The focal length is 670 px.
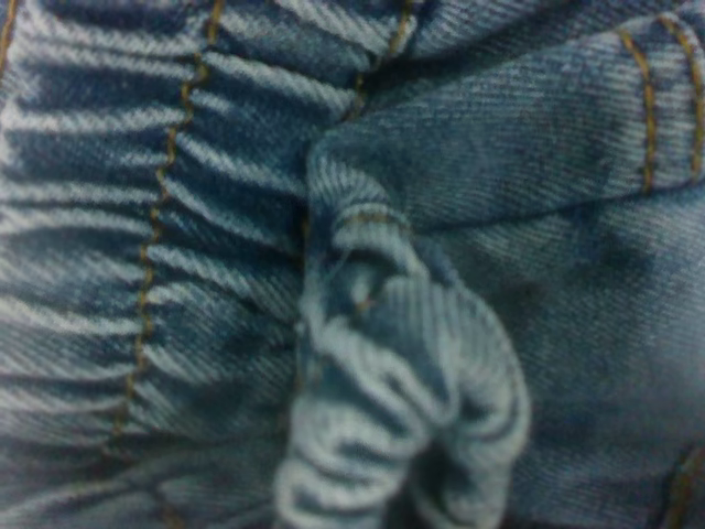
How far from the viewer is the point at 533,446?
131 millimetres

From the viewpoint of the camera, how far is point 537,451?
0.130 m
